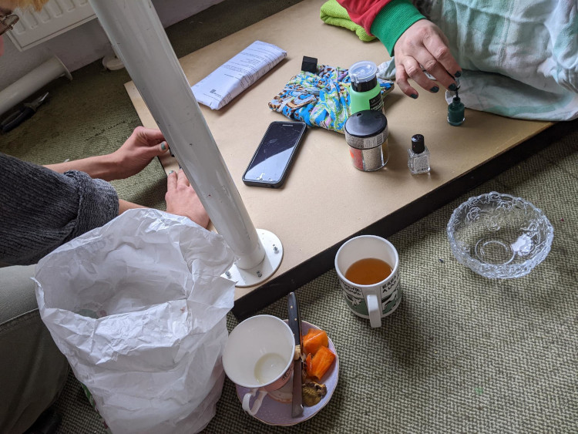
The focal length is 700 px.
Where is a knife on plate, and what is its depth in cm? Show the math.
Position in the image: (298, 352)
Endpoints: (294, 292), (298, 415)
Apparent size = sqrt((298 - 294)^2 + (415 - 292)^2) = 123 px
Actual size: about 16.5 cm
Depth = focal length * actual size / apparent size = 700 * 16.5 / 123 = 93.9 cm
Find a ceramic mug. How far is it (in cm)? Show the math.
Position in the image: (259, 358)
Endpoints: (249, 413), (267, 315)
Apparent size = sqrt((267 - 249)^2 + (413 - 315)^2) = 100 px
Actual size: about 13.3 cm
Depth = focal length * actual size / apparent size = 700 * 13.3 / 100 = 93.1 cm
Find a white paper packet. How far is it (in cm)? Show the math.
Position in the image: (237, 74)
Endpoints: (196, 100), (278, 47)
Apparent size = sqrt((278 - 196)^2 + (100 - 47)^2) = 98 px
Actual size: about 18.6 cm
Depth = focal length * actual size / apparent size = 700 * 18.6 / 98 = 132.9 cm
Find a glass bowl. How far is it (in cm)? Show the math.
Position in the image: (499, 235)
Endpoints: (447, 228), (551, 242)
Apparent size = sqrt((551 - 447)^2 + (242 - 228)^2) = 105 px
Actual size: about 15.5 cm
Depth = focal length * actual size / apparent size = 700 * 15.5 / 105 = 103.3 cm
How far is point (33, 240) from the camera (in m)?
0.907
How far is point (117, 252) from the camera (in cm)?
92.0
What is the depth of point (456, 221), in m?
1.052
